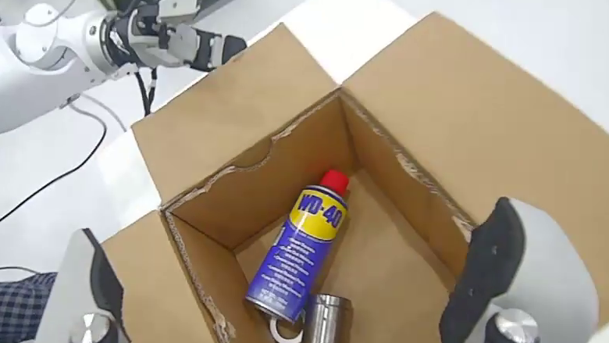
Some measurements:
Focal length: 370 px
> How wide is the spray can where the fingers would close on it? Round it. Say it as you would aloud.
Six centimetres.
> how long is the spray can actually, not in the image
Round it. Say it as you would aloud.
Nineteen centimetres.
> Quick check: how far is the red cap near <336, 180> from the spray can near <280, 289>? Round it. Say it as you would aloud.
Fifteen centimetres.
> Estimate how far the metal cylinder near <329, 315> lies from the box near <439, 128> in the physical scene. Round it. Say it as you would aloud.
Twenty-two centimetres.
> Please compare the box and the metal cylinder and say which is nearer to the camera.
The box.
